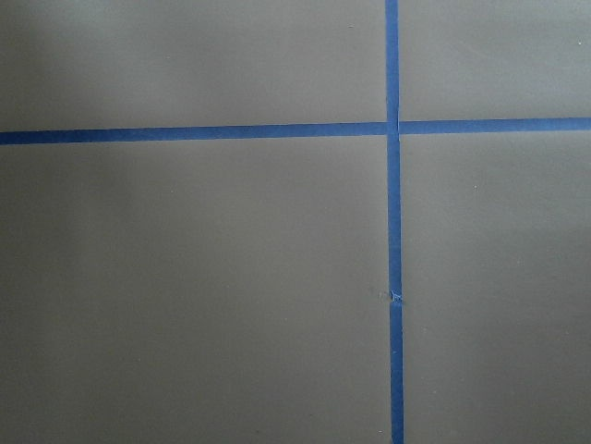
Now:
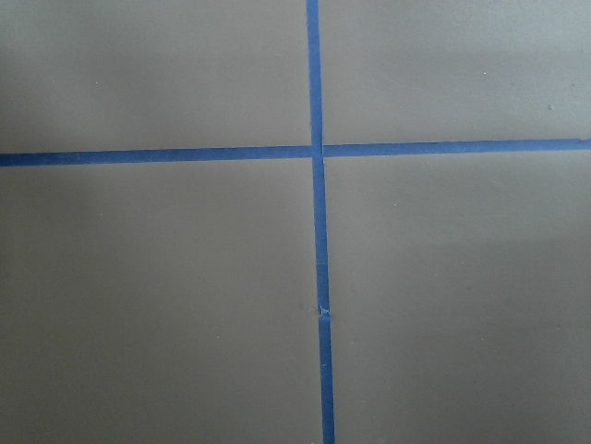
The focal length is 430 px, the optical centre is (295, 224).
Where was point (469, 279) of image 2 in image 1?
[554, 268]
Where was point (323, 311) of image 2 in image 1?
[395, 296]
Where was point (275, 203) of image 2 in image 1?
[347, 183]
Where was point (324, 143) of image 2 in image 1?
[400, 120]
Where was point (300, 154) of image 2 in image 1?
[375, 131]
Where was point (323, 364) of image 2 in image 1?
[393, 352]
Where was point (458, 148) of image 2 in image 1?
[547, 125]
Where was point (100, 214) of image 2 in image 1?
[170, 191]
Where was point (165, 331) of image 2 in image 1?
[233, 311]
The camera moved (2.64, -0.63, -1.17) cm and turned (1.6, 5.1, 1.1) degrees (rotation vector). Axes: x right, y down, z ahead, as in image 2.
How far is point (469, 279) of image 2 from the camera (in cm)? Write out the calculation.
Match in image 1: (554, 268)
Lens distortion: small
Without the rotation = (554, 268) rotated by (-1.6, -5.1, -1.1) degrees = (506, 273)
Shift in x = 506 - 469 = 37 px
Pixels from centre = 506 - 295 = 211 px
Depth = (focal length · move right - pixels from centre · move ahead) / shift = (430 · 2.64 - 211 · (-1.17)) / 37 = (1135.2 - (-246.87)) / 37 = 1382.07 / 37 = 37.4 cm
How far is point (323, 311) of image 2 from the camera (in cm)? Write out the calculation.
Match in image 1: (395, 296)
Lens distortion: small
Without the rotation = (395, 296) rotated by (-1.6, -5.1, -1.1) degrees = (357, 306)
Shift in x = 357 - 323 = 34 px
Pixels from centre = 357 - 295 = 62 px
Depth = (focal length · move right - pixels from centre · move ahead) / shift = (430 · 2.64 - 62 · (-1.17)) / 34 = (1135.2 - (-72.54)) / 34 = 1207.74 / 34 = 35.5 cm
